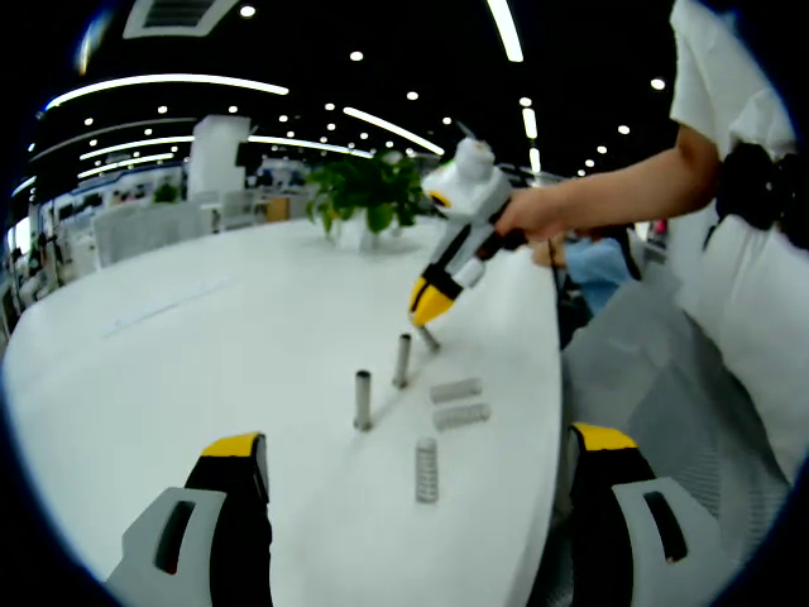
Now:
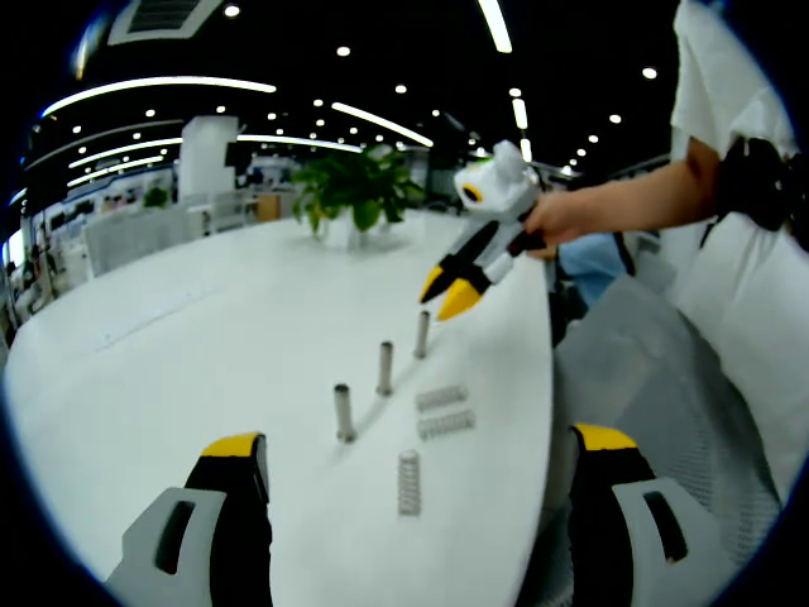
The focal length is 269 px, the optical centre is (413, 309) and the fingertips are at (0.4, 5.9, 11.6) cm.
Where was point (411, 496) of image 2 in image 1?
[428, 484]
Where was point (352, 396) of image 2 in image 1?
[372, 383]
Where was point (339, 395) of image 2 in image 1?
[360, 380]
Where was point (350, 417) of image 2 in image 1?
[369, 406]
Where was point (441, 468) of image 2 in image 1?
[458, 458]
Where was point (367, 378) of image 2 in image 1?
[382, 371]
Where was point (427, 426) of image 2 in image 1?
[443, 418]
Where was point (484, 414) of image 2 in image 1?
[498, 407]
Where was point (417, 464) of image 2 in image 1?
[434, 454]
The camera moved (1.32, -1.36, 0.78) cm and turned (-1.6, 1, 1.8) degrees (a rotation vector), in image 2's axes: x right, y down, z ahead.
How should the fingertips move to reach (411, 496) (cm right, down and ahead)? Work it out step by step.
Same point in image 1: (428, 484)
Lens distortion: too large to triangulate
Depth by eye ~ 16.2 cm
Right of the camera ~ -0.1 cm
Down from the camera ~ 13.6 cm
Offset = (right, down, depth) - fingertips = (-0.1, 13.6, 16.2) - (0.4, 5.9, 11.6) = (-0.5, 7.7, 4.6) cm
Between the fingers? no
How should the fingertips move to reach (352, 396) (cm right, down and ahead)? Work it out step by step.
Same point in image 1: (372, 383)
Lens distortion: too large to triangulate
Depth by eye ~ 25.1 cm
Right of the camera ~ -6.1 cm
Down from the camera ~ 8.6 cm
Offset = (right, down, depth) - fingertips = (-6.1, 8.6, 25.1) - (0.4, 5.9, 11.6) = (-6.5, 2.7, 13.5) cm
Between the fingers? no
